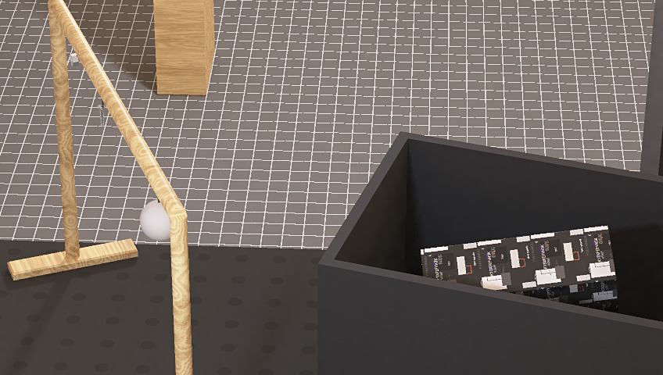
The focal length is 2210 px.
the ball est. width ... 0.03m
